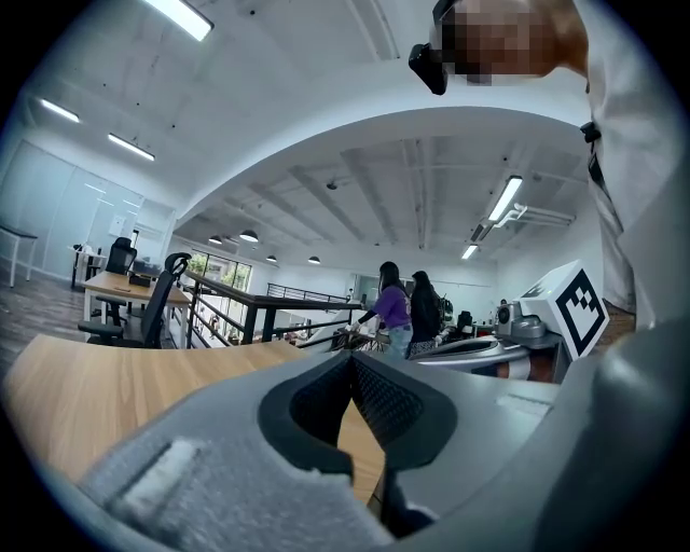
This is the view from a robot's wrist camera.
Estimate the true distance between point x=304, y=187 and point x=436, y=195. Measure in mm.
About 3039 millimeters apart.
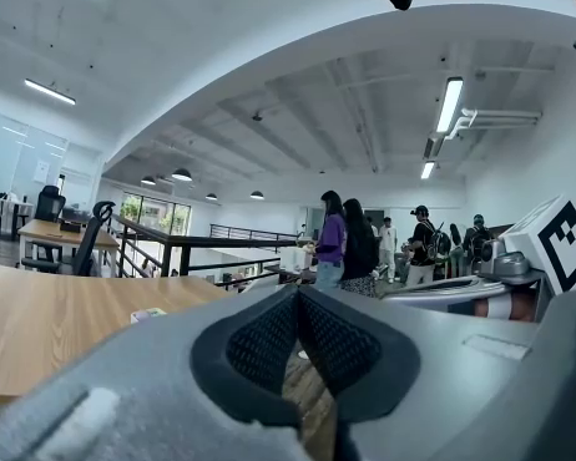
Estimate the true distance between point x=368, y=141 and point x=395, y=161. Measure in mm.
About 1626 millimeters apart.
